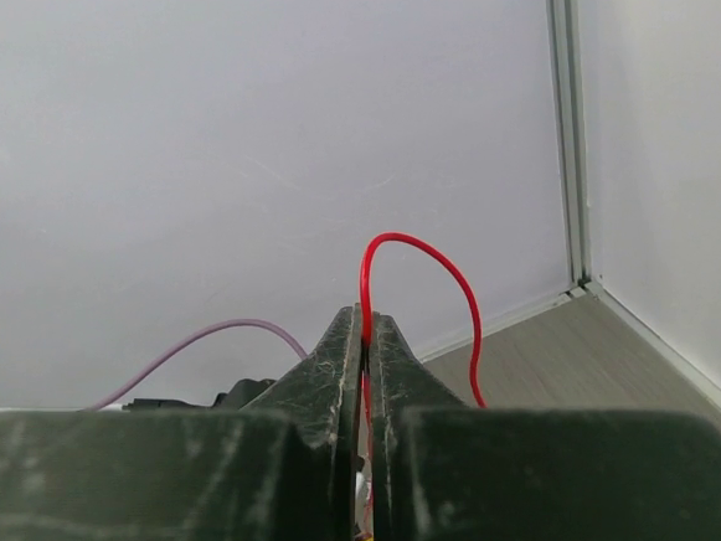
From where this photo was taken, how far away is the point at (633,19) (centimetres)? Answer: Looks like 60.8 cm.
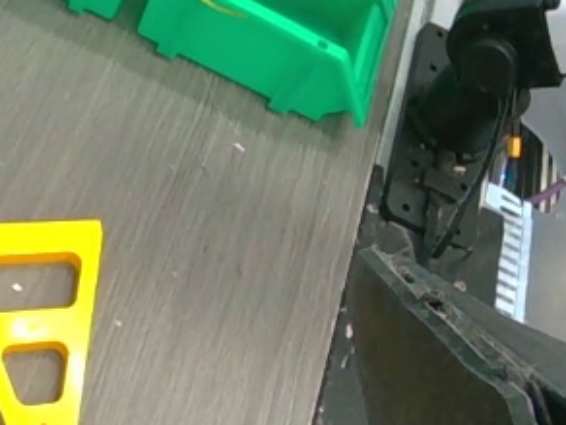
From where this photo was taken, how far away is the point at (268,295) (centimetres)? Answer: Looks like 53.8 cm.
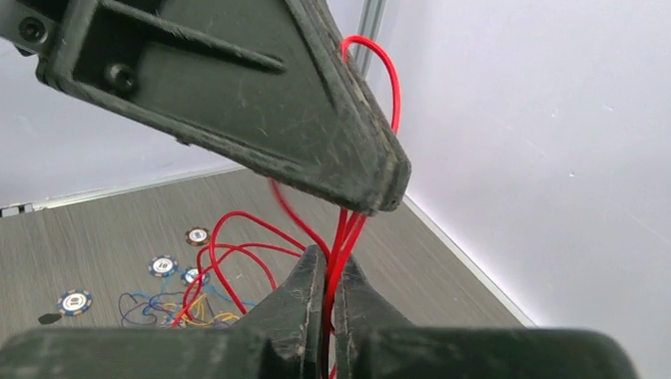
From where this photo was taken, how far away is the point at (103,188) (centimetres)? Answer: Looks like 80.3 cm.
